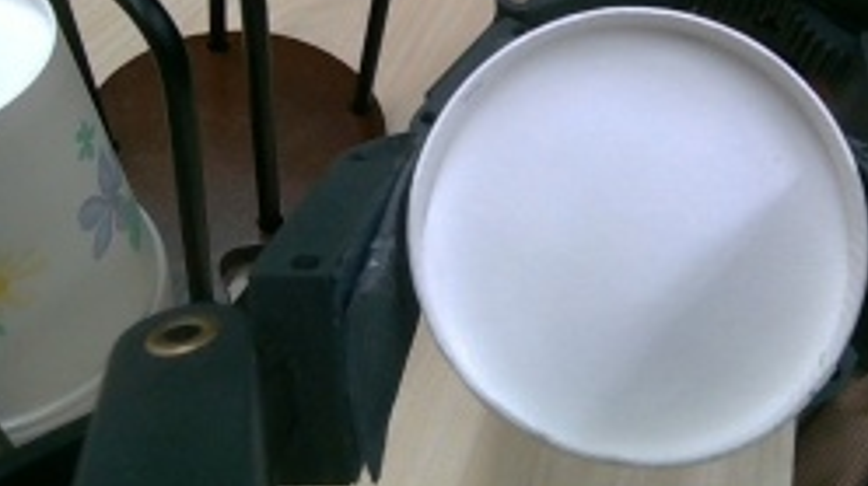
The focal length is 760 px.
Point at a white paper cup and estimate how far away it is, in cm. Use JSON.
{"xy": [638, 211], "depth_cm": 8.7}
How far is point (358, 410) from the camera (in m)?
0.07
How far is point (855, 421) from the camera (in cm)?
34.2
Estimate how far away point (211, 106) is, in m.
0.29
